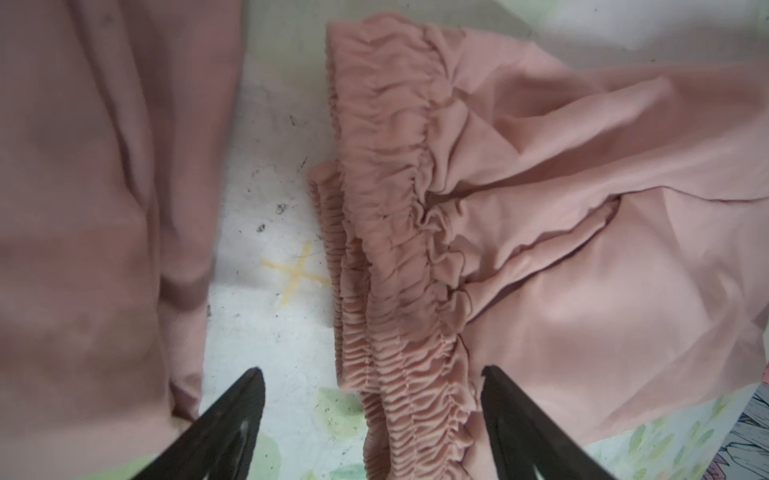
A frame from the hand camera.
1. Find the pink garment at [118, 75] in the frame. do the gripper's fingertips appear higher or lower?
lower
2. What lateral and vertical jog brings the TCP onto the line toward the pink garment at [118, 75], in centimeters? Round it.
7 cm left, then 9 cm up
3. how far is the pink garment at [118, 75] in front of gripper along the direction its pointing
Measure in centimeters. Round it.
2 cm
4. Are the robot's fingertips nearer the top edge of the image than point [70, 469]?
yes
